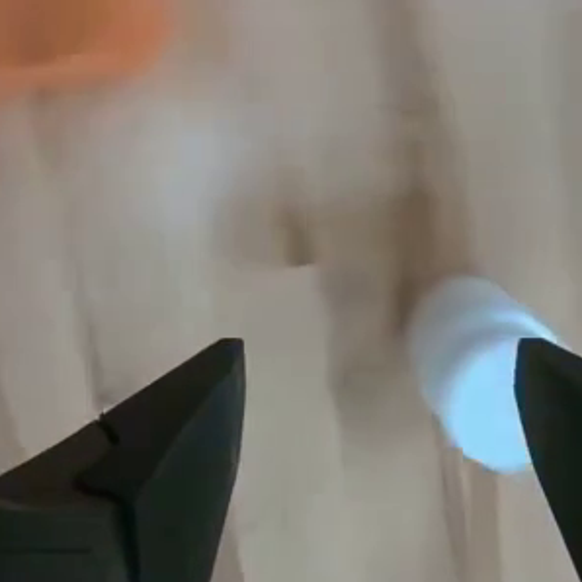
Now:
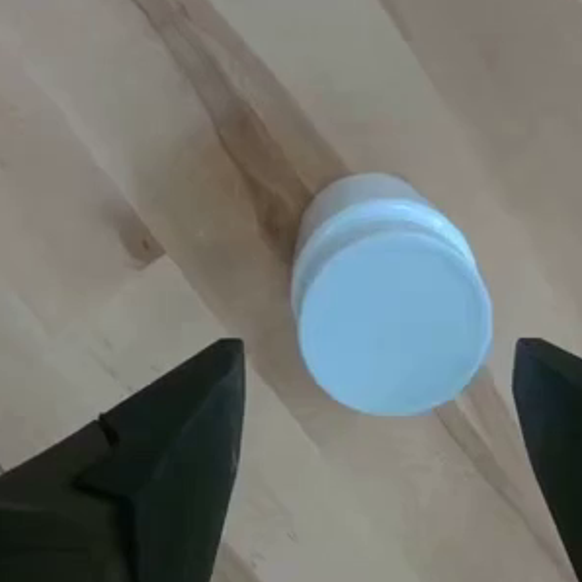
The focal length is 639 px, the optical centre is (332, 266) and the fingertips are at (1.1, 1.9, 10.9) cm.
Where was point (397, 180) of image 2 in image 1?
[506, 295]
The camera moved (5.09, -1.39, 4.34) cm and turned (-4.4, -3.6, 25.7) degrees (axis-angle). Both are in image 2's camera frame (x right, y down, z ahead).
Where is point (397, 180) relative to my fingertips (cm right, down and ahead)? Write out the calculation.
In image 1: (506, 295)
Lens distortion: small
With the camera's turn undone = (506, 295) rotated by (4.4, 3.6, -25.7) degrees = (534, 158)
Shift in x = 534 − 397 = 137 px
Pixels from centre = 534 − 332 = 202 px
Depth = (focal length × move right − pixels from centre × move ahead) / shift = (639 × 5.09 − 202 × 4.34) / 137 = (3252.51 − 876.68) / 137 = 2375.83 / 137 = 17.3 cm
Right of the camera = (x − centre x) × depth / focal length = (397 − 332) × 17.3 / 639 = 1.8 cm
Down from the camera = (y − centre y) × depth / focal length = (180 − 266) × 17.3 / 639 = -2.3 cm
Offset = (right, down, depth) − fingertips = (1.8, -2.3, 17.3) − (1.1, 1.9, 10.9) = (0.7, -4.2, 6.4) cm
Between the fingers? no
